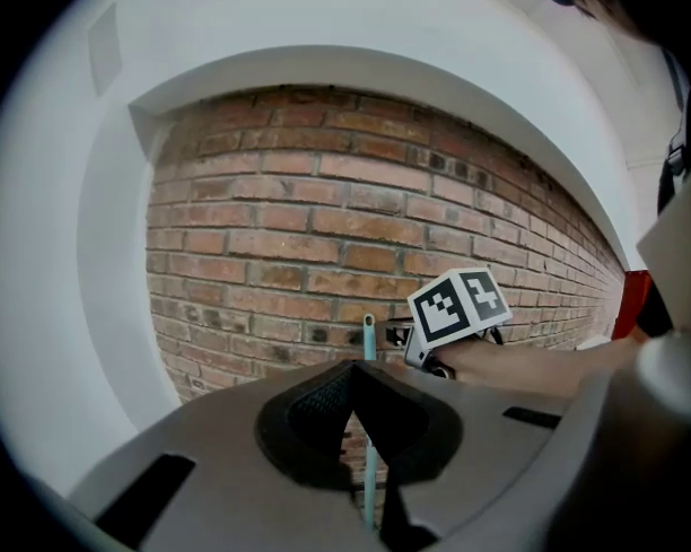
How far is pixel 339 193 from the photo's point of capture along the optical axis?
12.36 inches

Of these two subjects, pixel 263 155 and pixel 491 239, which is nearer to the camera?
pixel 263 155

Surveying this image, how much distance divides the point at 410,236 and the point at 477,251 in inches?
7.10

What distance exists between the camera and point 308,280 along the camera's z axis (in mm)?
333

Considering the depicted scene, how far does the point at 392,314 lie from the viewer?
0.35 meters

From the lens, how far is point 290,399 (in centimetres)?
5.3

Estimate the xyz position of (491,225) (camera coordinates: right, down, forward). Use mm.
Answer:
(363, -128, 336)

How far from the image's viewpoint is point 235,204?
30.5 centimetres

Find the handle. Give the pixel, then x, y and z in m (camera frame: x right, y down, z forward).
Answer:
(370, 334), at (0.051, 0.118, 0.329)

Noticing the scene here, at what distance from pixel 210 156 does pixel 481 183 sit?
643mm

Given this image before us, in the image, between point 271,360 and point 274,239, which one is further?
point 271,360

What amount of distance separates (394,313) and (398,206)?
0.22m

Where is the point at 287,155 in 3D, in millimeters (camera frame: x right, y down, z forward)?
(-119, -246, 297)

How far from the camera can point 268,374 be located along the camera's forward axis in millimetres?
358

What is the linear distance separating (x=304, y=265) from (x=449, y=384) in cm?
30.4

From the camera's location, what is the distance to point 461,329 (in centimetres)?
13.5

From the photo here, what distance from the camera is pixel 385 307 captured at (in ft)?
1.14
